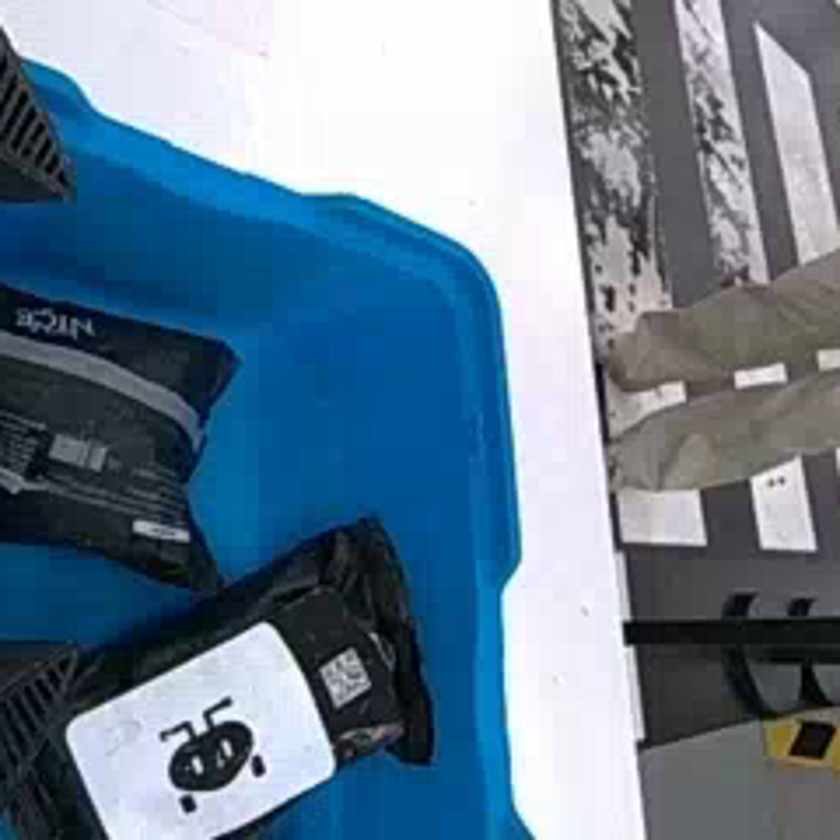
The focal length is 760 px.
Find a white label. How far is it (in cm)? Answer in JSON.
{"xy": [201, 750], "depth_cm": 21.6}
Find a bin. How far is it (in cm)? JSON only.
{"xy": [351, 306], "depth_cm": 29.0}
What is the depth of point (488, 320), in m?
0.28
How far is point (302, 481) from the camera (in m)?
0.30
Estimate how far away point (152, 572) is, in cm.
23.1
